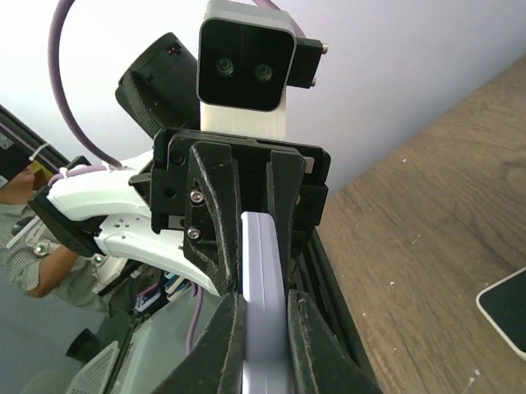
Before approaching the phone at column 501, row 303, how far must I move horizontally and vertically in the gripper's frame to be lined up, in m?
Move the gripper 0.226 metres right and 0.149 metres down.

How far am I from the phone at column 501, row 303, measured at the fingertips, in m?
The gap is 0.316 metres.

